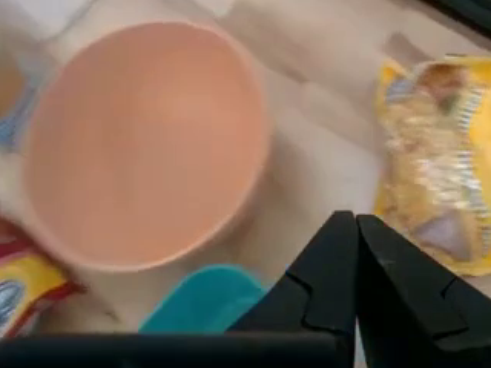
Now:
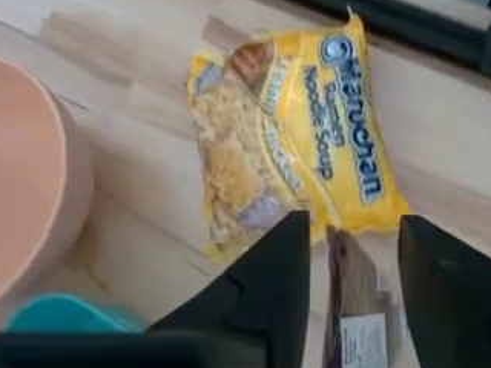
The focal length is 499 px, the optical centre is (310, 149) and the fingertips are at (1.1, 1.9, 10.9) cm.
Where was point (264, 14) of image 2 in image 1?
[449, 38]
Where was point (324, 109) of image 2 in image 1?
out of view
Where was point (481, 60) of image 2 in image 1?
out of view
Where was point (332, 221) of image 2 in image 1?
out of view
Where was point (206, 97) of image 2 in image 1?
[397, 107]
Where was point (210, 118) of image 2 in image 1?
[400, 128]
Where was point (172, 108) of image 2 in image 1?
[344, 111]
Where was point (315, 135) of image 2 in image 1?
out of view
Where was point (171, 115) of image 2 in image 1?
[342, 119]
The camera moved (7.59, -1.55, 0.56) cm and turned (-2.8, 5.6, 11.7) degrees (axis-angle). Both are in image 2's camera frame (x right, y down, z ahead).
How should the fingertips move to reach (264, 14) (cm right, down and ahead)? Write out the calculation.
Same point in image 1: (449, 38)
Lens distortion: small
With the camera's turn undone = (449, 38) rotated by (2.8, -5.6, -11.7) degrees = (372, -6)
Parallax in x = 372 - 264 = 108 px
Pixels from centre = 372 - 310 = 62 px
Depth = (focal length * move right - pixels from centre * move ahead) / parallax = (499 * 7.59 - 62 * 0.56) / 108 = (3787.41 - 34.72) / 108 = 3752.69 / 108 = 34.7 cm
Right of the camera = (x - centre x) * depth / focal length = (264 - 310) * 34.7 / 499 = -3.2 cm
Down from the camera = (y - centre y) * depth / focal length = (14 - 149) * 34.7 / 499 = -9.4 cm
Offset = (right, down, depth) - fingertips = (-3.2, -9.4, 34.7) - (1.1, 1.9, 10.9) = (-4.3, -11.3, 23.8) cm
Between the fingers? no
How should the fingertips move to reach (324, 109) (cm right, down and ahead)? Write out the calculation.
Same point in image 1: out of view, so can't triangulate
Depth by eye ≈ 28.0 cm
Right of the camera = (x - centre x) * depth / focal length = (324 - 310) * 28.0 / 499 = 0.8 cm
Down from the camera = (y - centre y) * depth / focal length = (109 - 149) * 28.0 / 499 = -2.2 cm
Offset = (right, down, depth) - fingertips = (0.8, -2.2, 28.0) - (1.1, 1.9, 10.9) = (-0.3, -4.1, 17.1) cm
Between the fingers? no
